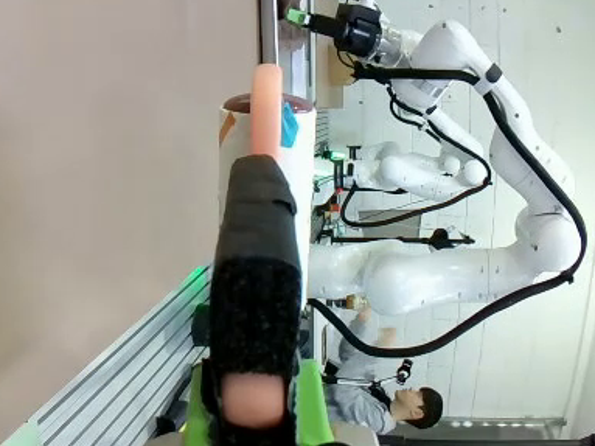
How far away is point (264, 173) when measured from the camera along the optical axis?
0.145 meters

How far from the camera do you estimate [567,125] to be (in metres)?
4.050

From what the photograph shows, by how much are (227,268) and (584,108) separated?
4.606 m

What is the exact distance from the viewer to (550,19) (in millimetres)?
3933

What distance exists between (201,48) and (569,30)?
424.6cm

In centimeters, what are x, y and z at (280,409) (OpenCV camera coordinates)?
(-0.3, 3.9, 11.4)

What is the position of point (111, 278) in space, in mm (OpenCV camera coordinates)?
(-137, 41, 396)

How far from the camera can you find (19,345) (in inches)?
11.22

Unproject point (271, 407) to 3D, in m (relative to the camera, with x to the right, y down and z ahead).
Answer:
(-0.005, 0.039, 0.114)

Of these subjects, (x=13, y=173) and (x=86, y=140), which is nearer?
(x=13, y=173)

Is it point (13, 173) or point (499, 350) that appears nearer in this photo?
point (13, 173)

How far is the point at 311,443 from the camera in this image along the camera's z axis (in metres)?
0.116

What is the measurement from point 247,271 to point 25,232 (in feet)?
0.764

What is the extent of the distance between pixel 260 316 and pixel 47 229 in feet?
0.819

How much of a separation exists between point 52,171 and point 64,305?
0.086 m

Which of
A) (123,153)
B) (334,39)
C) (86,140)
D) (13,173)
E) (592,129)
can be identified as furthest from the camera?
(592,129)

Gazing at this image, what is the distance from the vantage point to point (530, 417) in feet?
14.669

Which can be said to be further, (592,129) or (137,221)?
(592,129)

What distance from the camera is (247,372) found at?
11.2 cm

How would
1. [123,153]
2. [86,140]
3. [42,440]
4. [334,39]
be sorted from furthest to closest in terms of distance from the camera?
[334,39] → [42,440] → [123,153] → [86,140]

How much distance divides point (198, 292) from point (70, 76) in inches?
28.15

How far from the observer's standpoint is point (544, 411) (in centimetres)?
442.9

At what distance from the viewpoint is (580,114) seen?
4.011m
